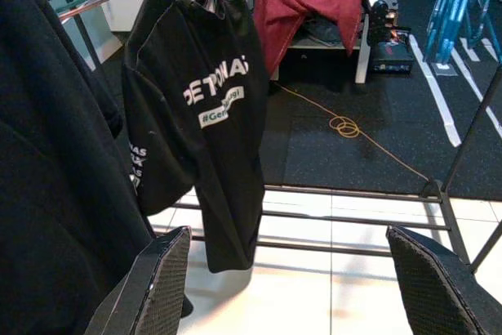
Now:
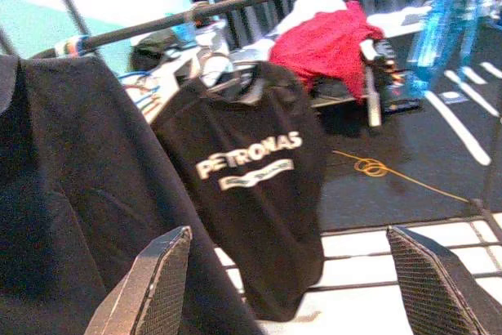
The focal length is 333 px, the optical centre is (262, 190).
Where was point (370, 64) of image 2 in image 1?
[370, 12]
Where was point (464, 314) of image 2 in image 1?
on the gripper
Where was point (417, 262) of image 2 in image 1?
on the gripper
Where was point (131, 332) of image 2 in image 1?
on the gripper
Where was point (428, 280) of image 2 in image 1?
on the gripper
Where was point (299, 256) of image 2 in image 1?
[246, 210]
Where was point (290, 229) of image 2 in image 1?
[242, 180]
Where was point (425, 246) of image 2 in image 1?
on the gripper
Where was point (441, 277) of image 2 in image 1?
on the gripper
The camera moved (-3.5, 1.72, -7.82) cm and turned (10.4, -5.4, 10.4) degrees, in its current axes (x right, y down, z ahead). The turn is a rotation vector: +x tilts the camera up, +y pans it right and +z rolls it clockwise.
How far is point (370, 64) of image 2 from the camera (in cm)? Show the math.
Same point in image 1: (370, 12)
Lens distortion: small
With the camera's turn undone = (370, 12) rotated by (-10.4, 5.4, -10.4) degrees = (368, 61)
Disparity in y = 61 - 64 = -3 px, too small to triangulate
Depth by eye: about 146.5 cm
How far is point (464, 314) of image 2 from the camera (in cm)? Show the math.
Same point in image 1: it moves with the camera, so can't triangulate
Depth by eye: about 7.3 cm
